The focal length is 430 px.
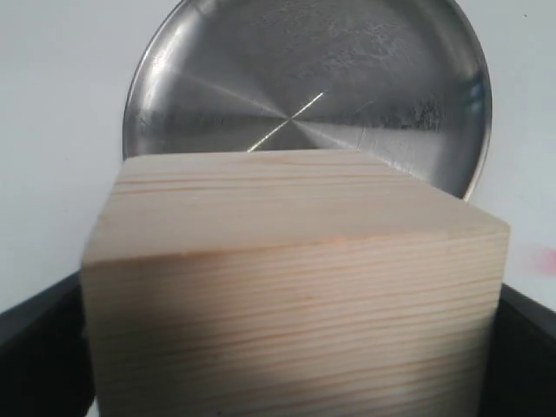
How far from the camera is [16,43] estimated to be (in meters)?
0.404

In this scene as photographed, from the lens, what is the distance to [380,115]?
290 millimetres

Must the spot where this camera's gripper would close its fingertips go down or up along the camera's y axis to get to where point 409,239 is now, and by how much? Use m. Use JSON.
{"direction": "up", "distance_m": 0.026}

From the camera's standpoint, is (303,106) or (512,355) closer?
(512,355)

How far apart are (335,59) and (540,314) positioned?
25.8 cm

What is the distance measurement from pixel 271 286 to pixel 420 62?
0.860ft

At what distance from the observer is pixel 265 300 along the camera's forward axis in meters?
0.066

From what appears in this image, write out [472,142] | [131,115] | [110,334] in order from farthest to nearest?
[131,115]
[472,142]
[110,334]

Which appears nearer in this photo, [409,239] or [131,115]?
[409,239]

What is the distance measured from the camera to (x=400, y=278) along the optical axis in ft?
0.231

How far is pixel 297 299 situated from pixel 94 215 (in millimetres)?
318

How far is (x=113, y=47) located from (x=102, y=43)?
1.2 centimetres

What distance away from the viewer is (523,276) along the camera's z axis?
0.820 ft

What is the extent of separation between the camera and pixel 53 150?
37.1cm

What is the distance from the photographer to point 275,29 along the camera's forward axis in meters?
0.323

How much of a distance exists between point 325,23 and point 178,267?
0.946ft

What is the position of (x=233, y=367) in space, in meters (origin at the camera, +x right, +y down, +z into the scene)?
(-0.006, 0.026, 0.063)

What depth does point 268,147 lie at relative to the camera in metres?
0.310

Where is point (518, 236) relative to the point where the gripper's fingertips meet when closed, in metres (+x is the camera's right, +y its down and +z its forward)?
(0.140, -0.007, 0.134)

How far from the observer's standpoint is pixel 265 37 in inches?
12.78

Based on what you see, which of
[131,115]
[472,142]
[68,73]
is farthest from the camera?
[68,73]

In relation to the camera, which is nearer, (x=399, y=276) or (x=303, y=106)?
(x=399, y=276)

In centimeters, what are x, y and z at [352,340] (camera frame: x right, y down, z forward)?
(1.2, 2.5, 7.1)

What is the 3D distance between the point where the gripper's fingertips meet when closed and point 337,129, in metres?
0.197

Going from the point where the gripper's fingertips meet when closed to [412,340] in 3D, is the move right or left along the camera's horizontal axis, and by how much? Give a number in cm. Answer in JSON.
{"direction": "right", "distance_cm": 2.2}

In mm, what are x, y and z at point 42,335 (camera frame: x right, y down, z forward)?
(-39, 24, 72)
